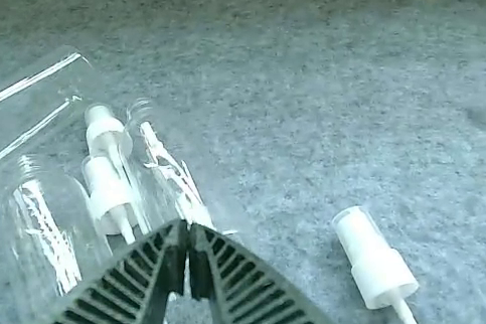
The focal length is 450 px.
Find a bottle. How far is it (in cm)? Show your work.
Pixel: (58, 250)
Opposite edges: (11, 244), (97, 233)
Span in pixels = √((97 − 11)² + (244 − 233)²) = 87 px
Real span ≈ 4.2 cm
Depth = focal length × real span / span in pixels = 450 × 4.2 / 87 = 21.7 cm
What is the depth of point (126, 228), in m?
0.216
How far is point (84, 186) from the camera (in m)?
0.246
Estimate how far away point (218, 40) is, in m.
0.334
